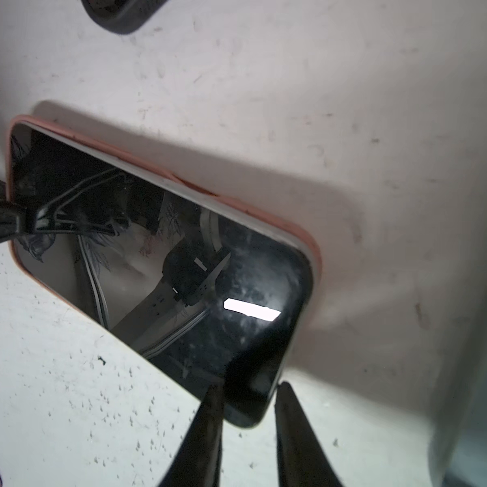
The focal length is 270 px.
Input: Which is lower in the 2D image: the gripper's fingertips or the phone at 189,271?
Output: The gripper's fingertips
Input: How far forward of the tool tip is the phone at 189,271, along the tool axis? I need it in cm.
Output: Approximately 2.0 centimetres
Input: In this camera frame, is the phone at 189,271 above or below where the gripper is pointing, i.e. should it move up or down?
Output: Up
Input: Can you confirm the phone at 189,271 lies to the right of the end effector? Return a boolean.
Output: False
